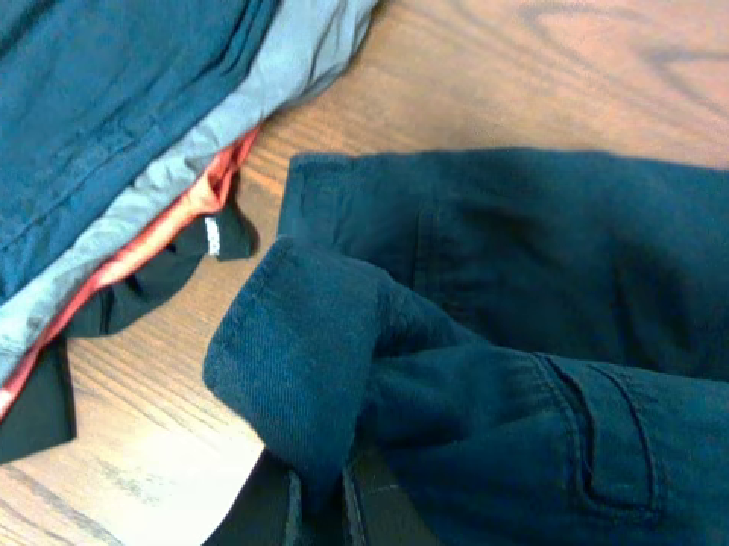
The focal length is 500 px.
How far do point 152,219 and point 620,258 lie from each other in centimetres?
32.6

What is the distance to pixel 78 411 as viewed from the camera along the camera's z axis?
318 millimetres

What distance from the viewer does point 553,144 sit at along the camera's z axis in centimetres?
40.3

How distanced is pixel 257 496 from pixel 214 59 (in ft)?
1.16

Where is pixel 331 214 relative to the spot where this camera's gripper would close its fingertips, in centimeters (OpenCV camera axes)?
(-1.5, -7.6, 26.2)

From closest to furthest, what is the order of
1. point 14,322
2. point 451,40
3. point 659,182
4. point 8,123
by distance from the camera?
1. point 14,322
2. point 8,123
3. point 659,182
4. point 451,40

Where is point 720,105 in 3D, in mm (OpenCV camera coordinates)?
(288, -137, 425)

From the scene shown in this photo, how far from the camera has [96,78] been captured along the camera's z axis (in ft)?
1.12

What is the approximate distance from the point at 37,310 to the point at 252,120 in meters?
0.18

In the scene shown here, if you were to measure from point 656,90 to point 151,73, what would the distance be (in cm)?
40.2

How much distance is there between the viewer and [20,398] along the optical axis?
29.9 cm

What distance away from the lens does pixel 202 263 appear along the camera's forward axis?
353 mm

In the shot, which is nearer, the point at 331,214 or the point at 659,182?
the point at 331,214

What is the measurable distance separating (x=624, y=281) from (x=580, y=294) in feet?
0.11

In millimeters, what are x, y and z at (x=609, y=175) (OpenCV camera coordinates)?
(183, -74, 386)

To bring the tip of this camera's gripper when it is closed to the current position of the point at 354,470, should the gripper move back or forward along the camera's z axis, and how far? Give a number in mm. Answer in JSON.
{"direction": "back", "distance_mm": 20}

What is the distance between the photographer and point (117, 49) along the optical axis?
0.35m

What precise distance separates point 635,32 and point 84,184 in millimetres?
459

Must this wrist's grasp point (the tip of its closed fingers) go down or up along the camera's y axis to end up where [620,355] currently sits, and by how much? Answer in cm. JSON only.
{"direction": "down", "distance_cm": 2.3}

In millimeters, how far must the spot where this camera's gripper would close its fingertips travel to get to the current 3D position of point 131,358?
282

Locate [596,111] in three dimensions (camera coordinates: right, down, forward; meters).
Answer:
(0.186, -0.131, 0.415)

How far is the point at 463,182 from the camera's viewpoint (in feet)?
1.22

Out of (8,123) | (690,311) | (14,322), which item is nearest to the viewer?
(14,322)

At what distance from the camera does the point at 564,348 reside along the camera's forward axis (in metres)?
0.35

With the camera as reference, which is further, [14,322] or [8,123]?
[8,123]

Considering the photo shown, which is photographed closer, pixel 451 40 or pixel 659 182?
pixel 659 182

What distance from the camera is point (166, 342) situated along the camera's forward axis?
33.6 cm
